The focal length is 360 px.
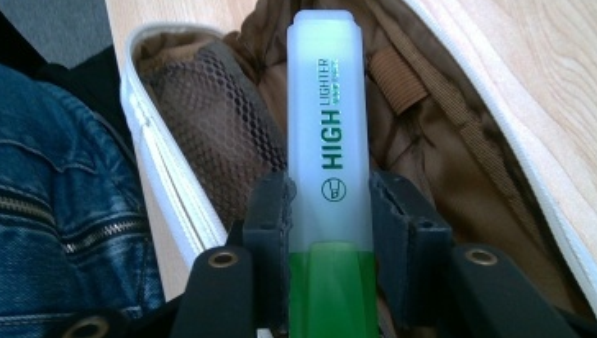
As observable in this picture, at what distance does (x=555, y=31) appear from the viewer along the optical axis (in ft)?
0.748

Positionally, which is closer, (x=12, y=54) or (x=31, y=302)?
(x=31, y=302)

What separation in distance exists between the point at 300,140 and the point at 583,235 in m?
0.193

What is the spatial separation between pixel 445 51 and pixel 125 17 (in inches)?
8.80

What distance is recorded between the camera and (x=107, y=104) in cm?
29.8

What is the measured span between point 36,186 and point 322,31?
176 millimetres

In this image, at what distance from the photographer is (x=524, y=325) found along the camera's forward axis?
52mm

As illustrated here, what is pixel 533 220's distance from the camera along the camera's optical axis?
0.106 m

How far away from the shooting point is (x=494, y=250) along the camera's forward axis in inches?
2.76

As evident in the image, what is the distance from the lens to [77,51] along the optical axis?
104.8 centimetres

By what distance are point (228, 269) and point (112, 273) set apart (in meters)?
0.184

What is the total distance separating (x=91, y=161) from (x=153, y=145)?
0.144 metres

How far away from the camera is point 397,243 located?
78mm

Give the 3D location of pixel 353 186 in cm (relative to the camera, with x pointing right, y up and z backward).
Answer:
(1.5, -0.5, -9.8)

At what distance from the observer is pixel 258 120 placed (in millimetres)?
163

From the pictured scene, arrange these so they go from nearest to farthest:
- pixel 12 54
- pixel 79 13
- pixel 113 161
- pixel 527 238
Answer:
pixel 527 238
pixel 113 161
pixel 12 54
pixel 79 13

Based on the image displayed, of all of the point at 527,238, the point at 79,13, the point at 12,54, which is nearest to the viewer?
the point at 527,238

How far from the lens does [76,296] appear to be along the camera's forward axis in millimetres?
199

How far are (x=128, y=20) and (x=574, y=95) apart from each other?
0.294 metres

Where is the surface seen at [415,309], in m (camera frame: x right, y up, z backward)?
(0.025, -0.030, -0.076)

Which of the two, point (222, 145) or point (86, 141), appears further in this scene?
point (86, 141)

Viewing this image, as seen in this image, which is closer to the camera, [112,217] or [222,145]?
[222,145]

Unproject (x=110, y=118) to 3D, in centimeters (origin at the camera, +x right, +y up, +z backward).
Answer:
(-15.2, 4.0, -28.8)
